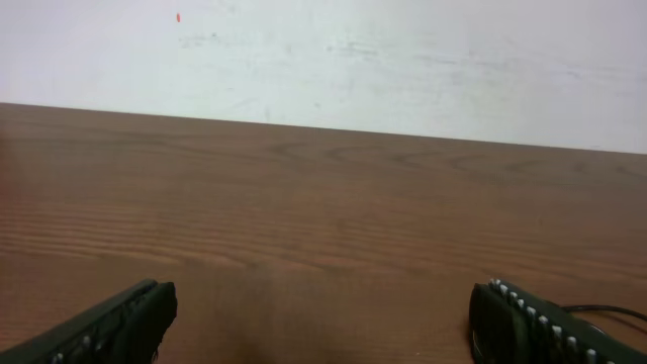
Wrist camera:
Q: What distance along the pointing axis separates the jaws from the wood grain? Use millimetres.
A: 234
